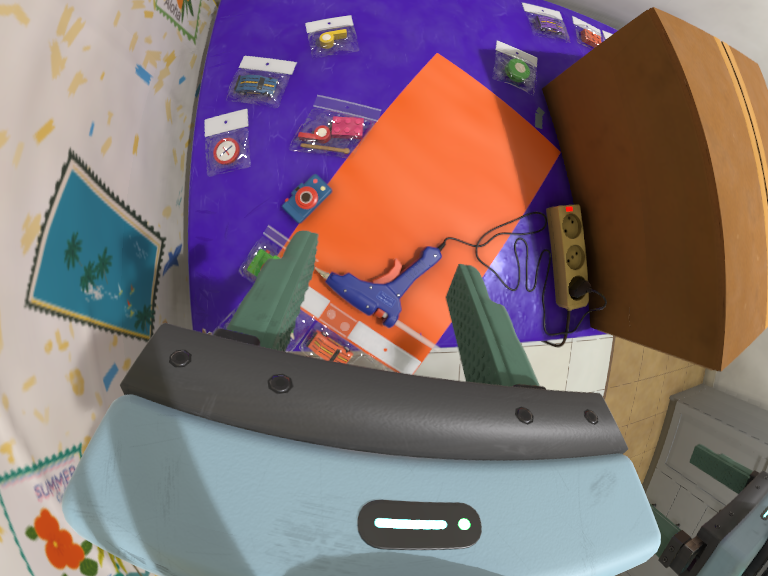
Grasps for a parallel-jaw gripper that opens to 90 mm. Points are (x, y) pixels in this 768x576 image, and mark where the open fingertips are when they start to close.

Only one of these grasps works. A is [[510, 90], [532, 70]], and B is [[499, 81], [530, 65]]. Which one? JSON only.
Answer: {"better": "B", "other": "blocked"}

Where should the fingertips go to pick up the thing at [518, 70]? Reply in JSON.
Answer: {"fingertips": [[513, 54], [517, 92]]}

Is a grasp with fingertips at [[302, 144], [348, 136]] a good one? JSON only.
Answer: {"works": false, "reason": "too_narrow"}

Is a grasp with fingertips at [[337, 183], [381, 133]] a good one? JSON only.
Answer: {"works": false, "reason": "misses"}

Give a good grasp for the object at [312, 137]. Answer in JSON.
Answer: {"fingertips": [[328, 159], [331, 112]]}

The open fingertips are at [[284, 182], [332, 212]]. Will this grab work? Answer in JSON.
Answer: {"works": true}

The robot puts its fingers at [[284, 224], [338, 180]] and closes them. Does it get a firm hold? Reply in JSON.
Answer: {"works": true}

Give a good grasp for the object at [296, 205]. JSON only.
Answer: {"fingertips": [[291, 182], [322, 214]]}

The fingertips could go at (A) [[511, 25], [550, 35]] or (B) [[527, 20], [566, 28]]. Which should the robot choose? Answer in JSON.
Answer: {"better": "B", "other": "finger_hits_object"}

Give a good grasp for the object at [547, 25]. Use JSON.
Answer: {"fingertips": [[529, 13], [564, 42]]}

